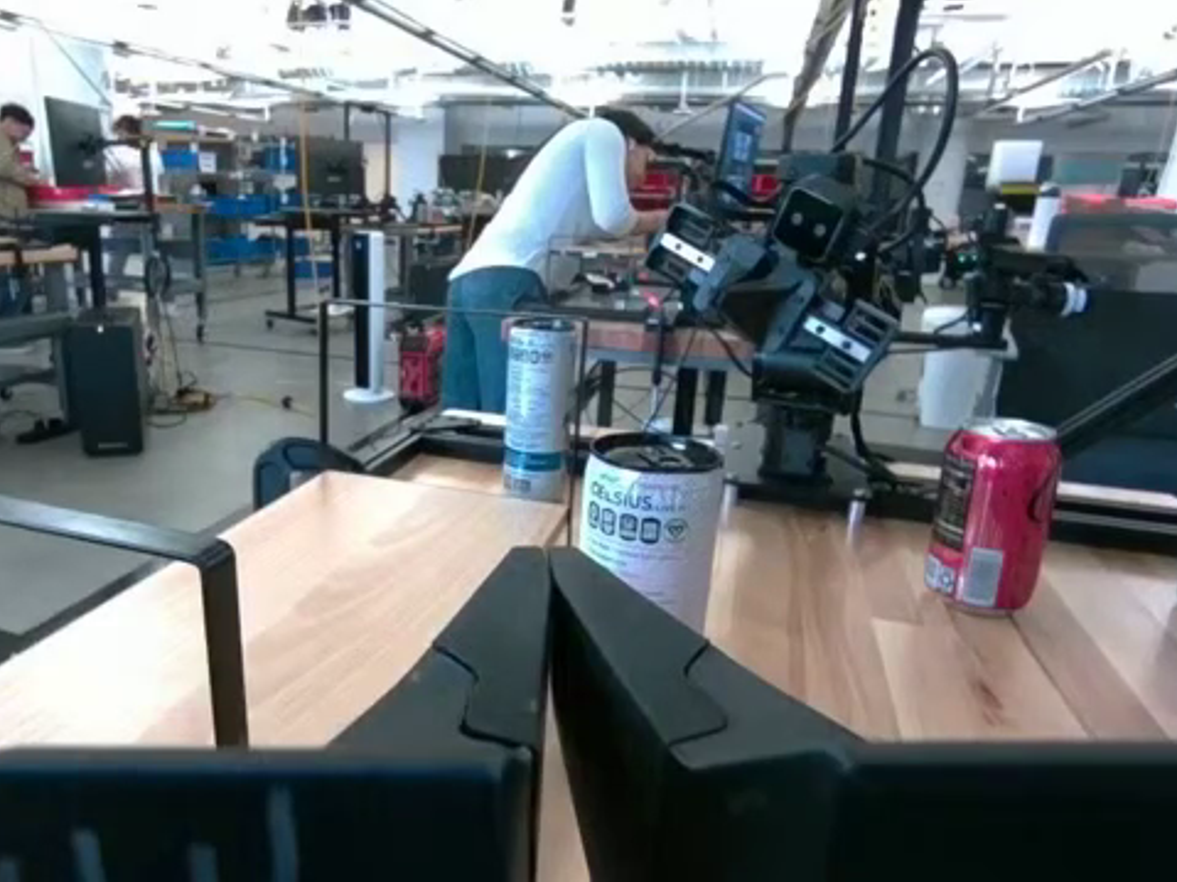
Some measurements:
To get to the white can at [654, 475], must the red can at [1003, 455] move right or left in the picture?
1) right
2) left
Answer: 2
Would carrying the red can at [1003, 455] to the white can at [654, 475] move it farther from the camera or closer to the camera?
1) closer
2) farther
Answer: 1
